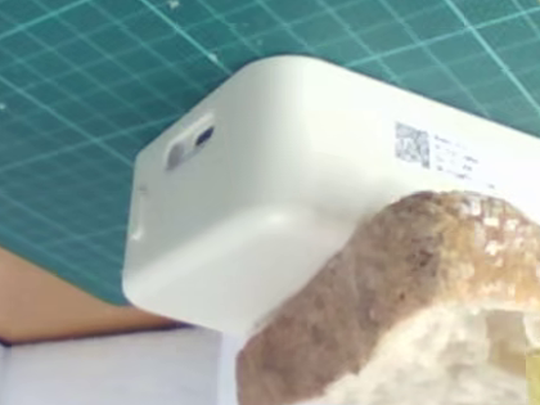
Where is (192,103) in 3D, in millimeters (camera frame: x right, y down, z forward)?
(-27, -36, 353)

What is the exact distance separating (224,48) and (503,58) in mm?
83

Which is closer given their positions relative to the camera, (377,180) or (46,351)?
(377,180)

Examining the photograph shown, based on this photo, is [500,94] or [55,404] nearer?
[500,94]

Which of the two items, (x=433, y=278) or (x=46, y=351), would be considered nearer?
(x=433, y=278)

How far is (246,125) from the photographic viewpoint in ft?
1.05

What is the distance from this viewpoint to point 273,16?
1.000 ft

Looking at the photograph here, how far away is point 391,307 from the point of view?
0.27 m

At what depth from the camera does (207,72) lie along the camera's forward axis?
33.4 centimetres

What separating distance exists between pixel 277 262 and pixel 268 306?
0.04 metres

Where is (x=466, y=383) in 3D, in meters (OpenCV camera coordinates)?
(0.062, 0.059, 0.343)

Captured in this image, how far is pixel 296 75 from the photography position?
0.32 meters

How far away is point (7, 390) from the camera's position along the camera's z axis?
2.088ft

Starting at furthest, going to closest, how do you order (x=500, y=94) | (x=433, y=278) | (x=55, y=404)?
(x=55, y=404), (x=500, y=94), (x=433, y=278)

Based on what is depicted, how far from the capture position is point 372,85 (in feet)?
1.09

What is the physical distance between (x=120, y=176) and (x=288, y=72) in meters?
0.12

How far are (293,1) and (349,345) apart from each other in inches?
4.06

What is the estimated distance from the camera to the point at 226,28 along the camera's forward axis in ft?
1.02

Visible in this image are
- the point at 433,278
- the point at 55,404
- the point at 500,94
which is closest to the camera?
the point at 433,278

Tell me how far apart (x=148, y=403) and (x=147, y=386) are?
11 millimetres

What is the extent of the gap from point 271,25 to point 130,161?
0.11 metres

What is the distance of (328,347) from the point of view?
31.1cm

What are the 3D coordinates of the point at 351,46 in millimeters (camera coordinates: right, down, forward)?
(25, -49, 319)
